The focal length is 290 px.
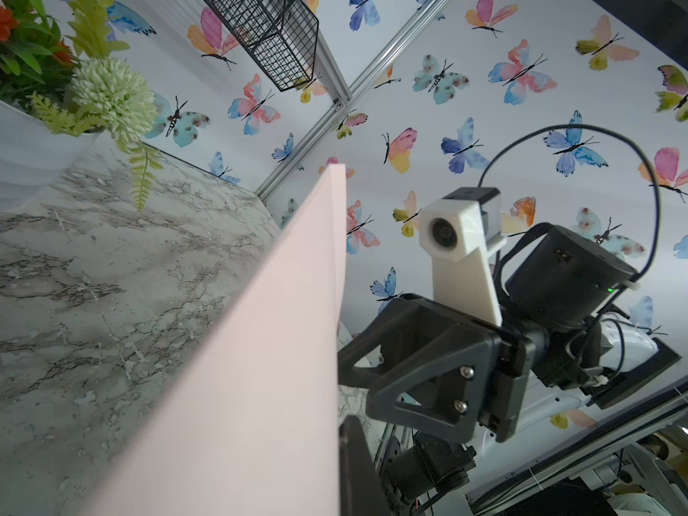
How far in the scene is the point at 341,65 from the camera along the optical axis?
78.5 centimetres

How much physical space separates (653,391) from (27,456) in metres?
0.99

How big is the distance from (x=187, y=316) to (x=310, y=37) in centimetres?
53.0

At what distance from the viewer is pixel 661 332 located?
2.087 ft

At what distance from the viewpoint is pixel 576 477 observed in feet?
2.32

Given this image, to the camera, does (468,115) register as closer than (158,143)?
No

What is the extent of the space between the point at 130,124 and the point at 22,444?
246 mm

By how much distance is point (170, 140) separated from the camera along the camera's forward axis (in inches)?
24.52

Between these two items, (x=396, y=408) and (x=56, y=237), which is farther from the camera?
(x=56, y=237)

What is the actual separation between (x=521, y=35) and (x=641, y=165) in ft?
1.27

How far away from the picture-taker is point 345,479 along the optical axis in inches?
2.60

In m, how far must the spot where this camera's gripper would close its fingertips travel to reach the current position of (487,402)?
0.12

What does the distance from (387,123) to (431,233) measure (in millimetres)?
756

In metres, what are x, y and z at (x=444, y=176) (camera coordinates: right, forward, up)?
(0.267, 0.797, 0.205)

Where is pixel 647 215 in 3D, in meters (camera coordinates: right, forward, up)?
(0.643, 0.651, 0.084)

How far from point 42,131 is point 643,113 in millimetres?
998

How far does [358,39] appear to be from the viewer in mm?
758

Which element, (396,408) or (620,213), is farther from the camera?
(620,213)

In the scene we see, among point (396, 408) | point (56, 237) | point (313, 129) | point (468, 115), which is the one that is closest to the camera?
point (396, 408)

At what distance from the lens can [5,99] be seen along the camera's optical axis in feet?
0.72

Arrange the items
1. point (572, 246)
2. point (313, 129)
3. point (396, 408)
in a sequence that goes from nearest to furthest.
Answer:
point (396, 408) → point (572, 246) → point (313, 129)

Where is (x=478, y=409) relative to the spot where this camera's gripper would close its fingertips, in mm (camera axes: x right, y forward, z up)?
(78, 68, -26)

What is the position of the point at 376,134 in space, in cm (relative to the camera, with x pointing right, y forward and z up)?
(9.0, 85.9, 33.8)

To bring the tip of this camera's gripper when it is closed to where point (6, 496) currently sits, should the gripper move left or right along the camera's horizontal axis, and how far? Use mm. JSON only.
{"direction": "left", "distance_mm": 204}

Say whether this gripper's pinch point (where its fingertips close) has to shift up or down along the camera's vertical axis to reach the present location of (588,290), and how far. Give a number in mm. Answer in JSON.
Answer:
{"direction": "up", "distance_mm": 31}

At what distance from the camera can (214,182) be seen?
2.279 feet

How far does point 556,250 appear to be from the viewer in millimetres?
215
